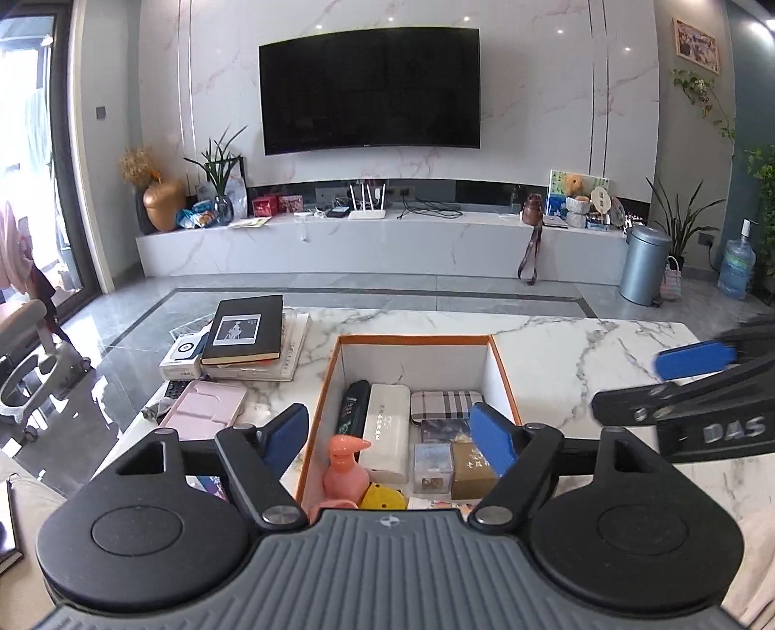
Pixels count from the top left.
- To grasp the white case seen at (386,460), what opening width is needed?
- Somewhere near 54 mm.
- what is distance of the white case seen at (386,460) to the camera
- Somewhere near 390 mm.
- distance camera the pink bottle
- Roughly 342 mm from the viewpoint.
